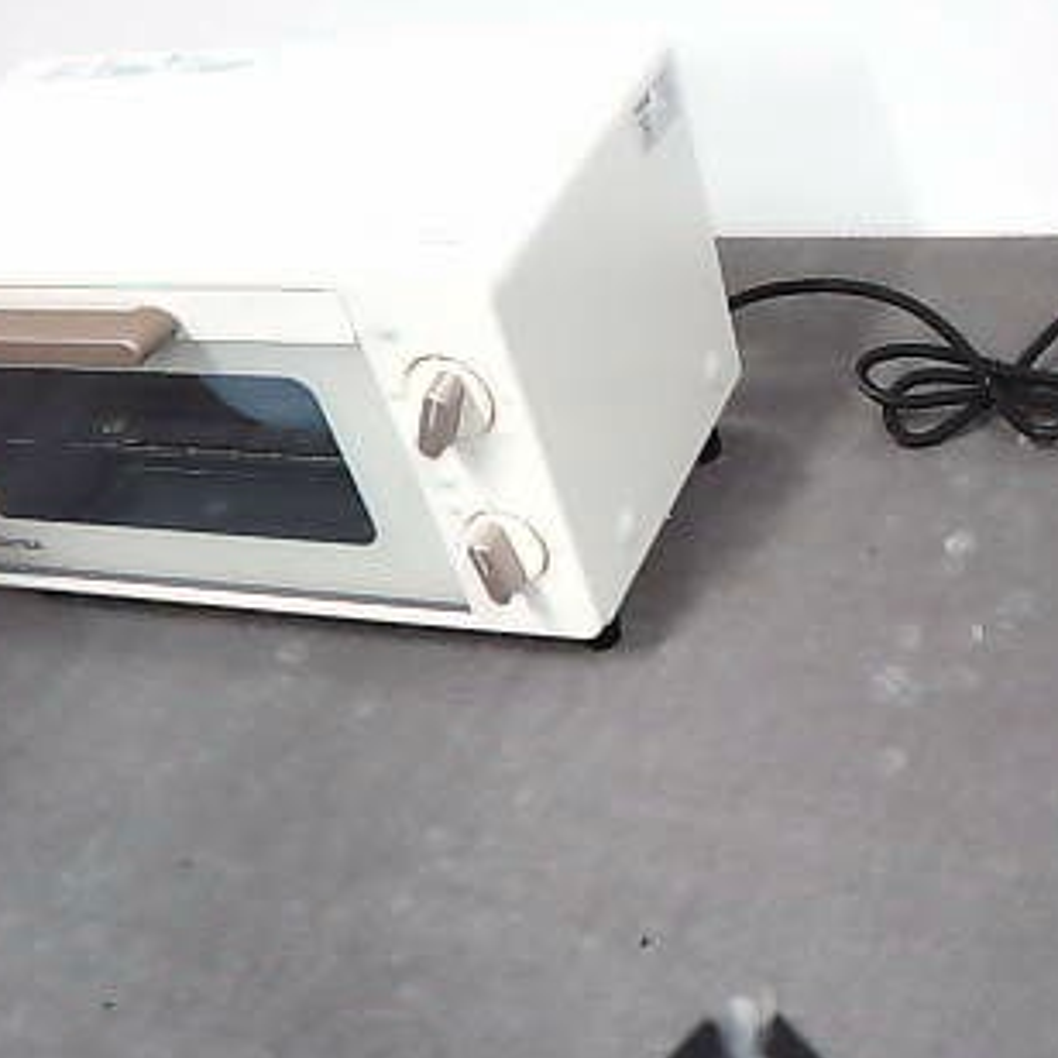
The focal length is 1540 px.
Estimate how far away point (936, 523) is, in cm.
73.4
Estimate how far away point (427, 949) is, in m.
0.609
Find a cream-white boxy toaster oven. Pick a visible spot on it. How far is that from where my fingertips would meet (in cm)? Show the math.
Where the fingertips would meet: pixel (747, 1056), depth: about 13.4 cm
Cream-white boxy toaster oven: pixel (304, 331), depth: about 58.9 cm
Forward = object depth - fingertip depth = 58.9 - 13.4 = 45.5 cm
Right of the fingertips: about -16.9 cm
Down from the fingertips: about -18.8 cm
Total distance = sqrt(forward^2 + right^2 + down^2) = sqrt(45.5^2 + (-16.9)^2 + (-18.8)^2) = 52.1 cm
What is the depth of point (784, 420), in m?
0.809
